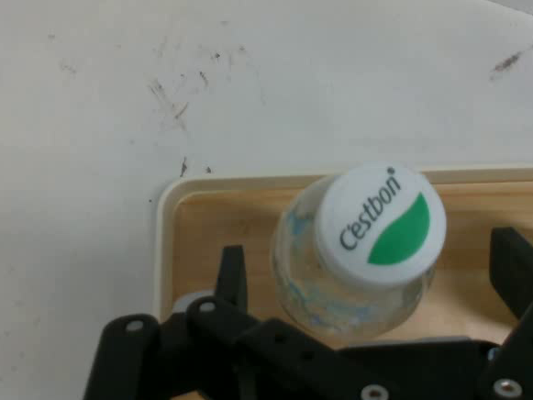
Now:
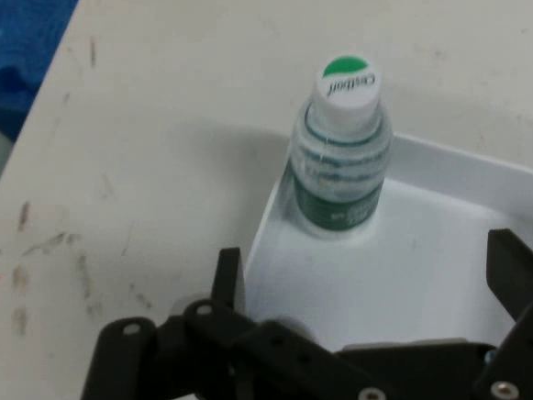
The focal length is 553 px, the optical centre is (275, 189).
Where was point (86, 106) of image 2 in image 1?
out of view
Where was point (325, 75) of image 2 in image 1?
out of view
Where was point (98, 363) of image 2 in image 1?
on the gripper
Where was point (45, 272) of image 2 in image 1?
out of view
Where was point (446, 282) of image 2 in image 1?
out of view
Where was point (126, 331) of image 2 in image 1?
on the gripper
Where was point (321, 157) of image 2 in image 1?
out of view
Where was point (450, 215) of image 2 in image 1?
out of view
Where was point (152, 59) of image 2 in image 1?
out of view
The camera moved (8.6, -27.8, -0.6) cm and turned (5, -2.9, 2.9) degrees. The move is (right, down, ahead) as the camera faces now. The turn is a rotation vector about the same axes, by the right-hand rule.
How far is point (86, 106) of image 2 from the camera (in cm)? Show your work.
In image 1: out of view, so can't triangulate
Depth by eye ≈ 47.9 cm
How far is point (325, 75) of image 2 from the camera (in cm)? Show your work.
In image 1: out of view, so can't triangulate
Depth by eye ≈ 25.7 cm
